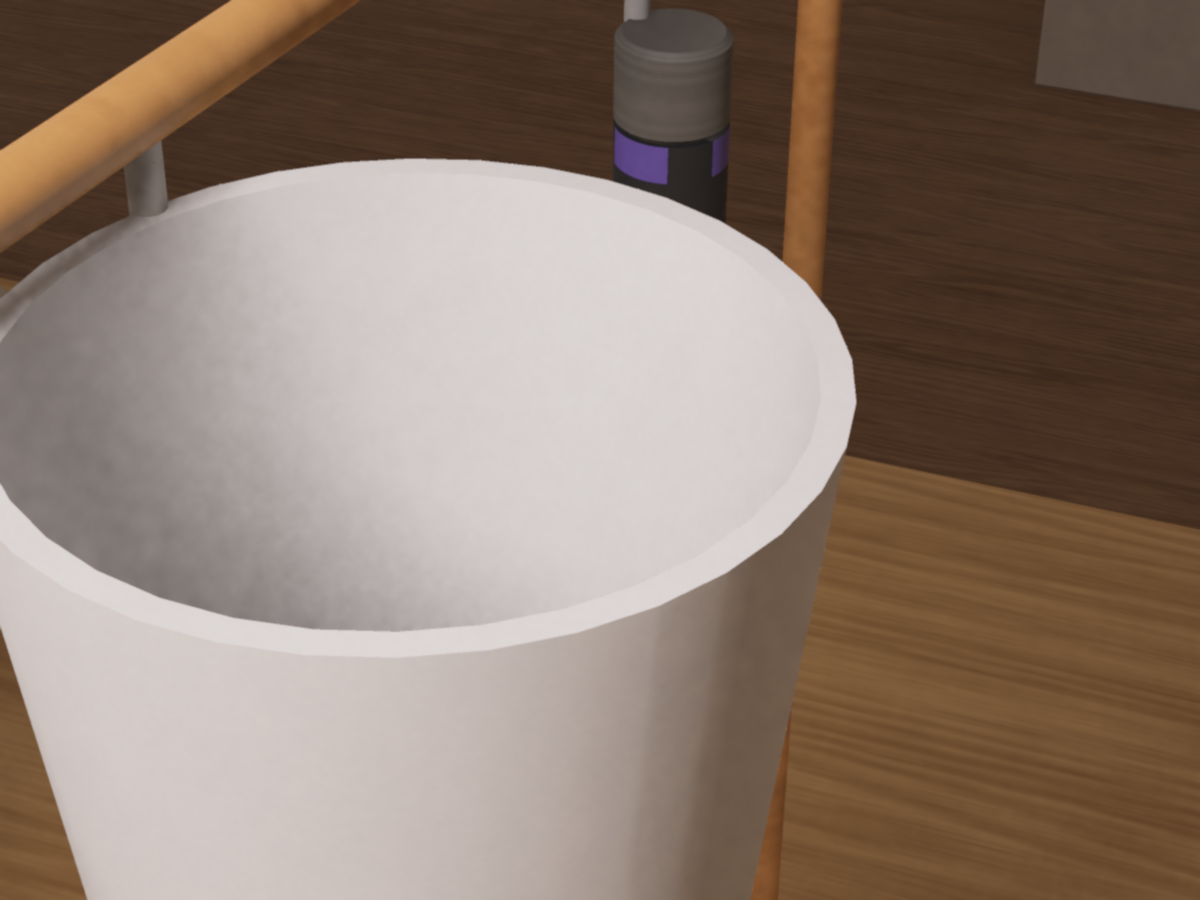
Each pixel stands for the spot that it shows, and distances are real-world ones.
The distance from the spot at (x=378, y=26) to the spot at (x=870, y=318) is 90.6 cm.
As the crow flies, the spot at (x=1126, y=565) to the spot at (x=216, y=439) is 74.4 cm.
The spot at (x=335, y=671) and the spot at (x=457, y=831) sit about 2.0 cm from each other.
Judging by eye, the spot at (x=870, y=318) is 245.0 cm from the camera.
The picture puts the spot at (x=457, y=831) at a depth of 18.7 cm.
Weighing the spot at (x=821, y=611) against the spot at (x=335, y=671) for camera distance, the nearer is the spot at (x=335, y=671).
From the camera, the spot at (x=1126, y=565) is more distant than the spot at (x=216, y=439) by 70.0 cm.
